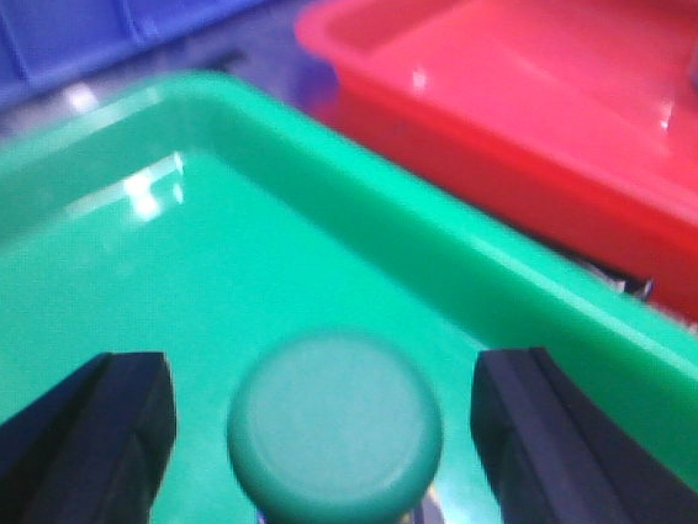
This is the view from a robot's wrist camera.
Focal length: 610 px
- What's the length of the vector from the green tray near x=89, y=276 to the green button near x=334, y=430? Reply in plain English.
- It's about 166mm.
- How far apart, point to point, are the surface at x=548, y=194 and the surface at x=255, y=8? Reply in plain English.
- Just about 276mm.
- If you measured straight from the surface at x=442, y=137 to the surface at x=217, y=11 with a ruler, what would you get? Reply in plain English.
- Just about 218mm.
- Please report the distance between the lens and the surface at x=255, y=8. Reply in plain English.
- 422mm from the camera.
- If you measured from the camera, would the surface at x=548, y=194 or the green button near x=334, y=430 be closer? Reply in plain English.
- I'd say the green button near x=334, y=430.
- Depth of the green tray near x=89, y=276 from the viewer? Reply in plain English.
- 242mm.
